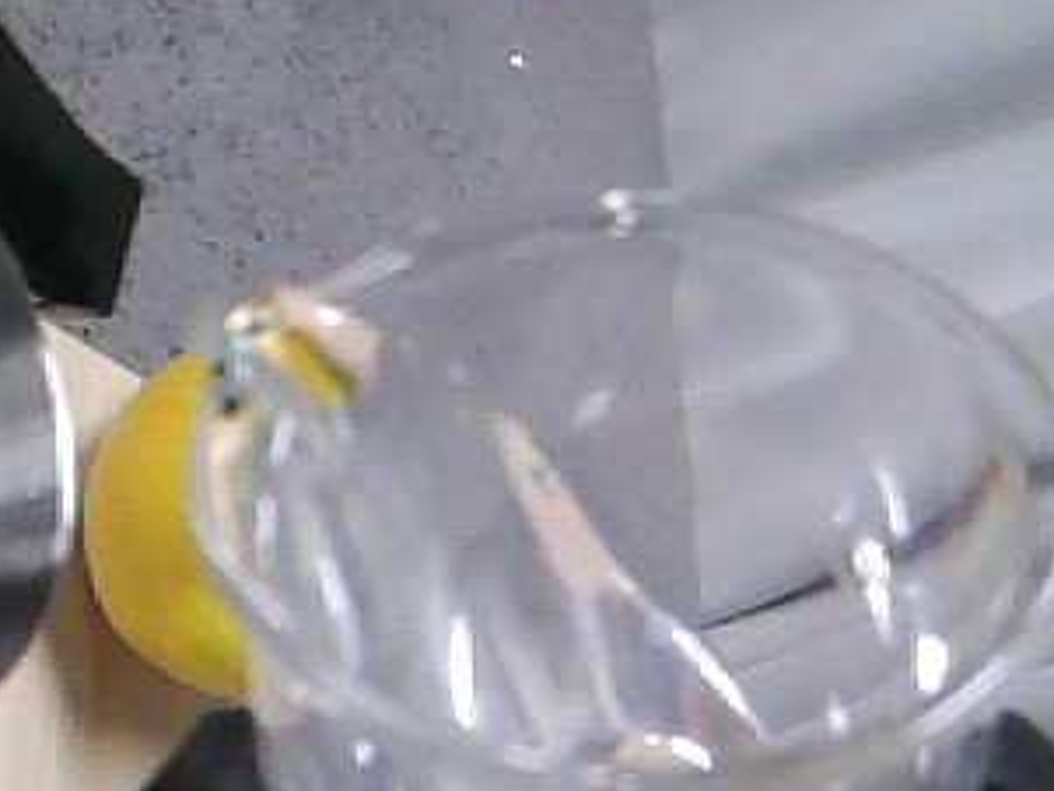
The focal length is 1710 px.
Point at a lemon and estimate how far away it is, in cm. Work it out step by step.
Location: (162, 600)
Opposite edges: (137, 394), (177, 678)
Span in pixels = √((177 − 137)² + (678 − 394)²) = 287 px
True span ≈ 5.6 cm
Distance = focal length × true span / span in pixels = 1710 × 5.6 / 287 = 33.4 cm
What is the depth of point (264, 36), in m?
0.514
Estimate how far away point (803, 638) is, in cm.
15.3
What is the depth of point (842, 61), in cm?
78.0
